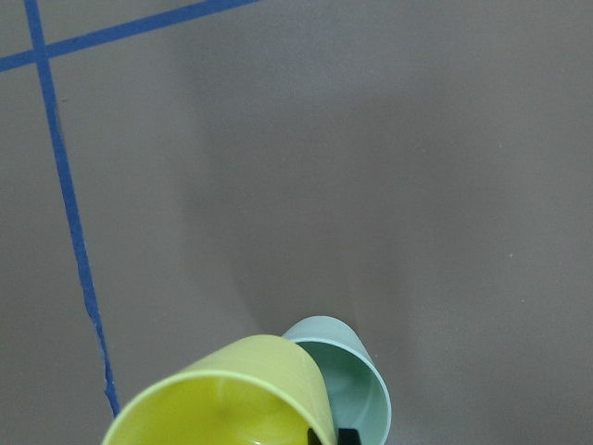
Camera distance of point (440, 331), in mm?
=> 299 millimetres
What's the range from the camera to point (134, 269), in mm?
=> 320 millimetres
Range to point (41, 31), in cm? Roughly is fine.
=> 32 centimetres
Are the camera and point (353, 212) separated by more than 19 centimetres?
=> yes
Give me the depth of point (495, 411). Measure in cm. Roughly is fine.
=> 30 centimetres
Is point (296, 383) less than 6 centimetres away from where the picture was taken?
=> no
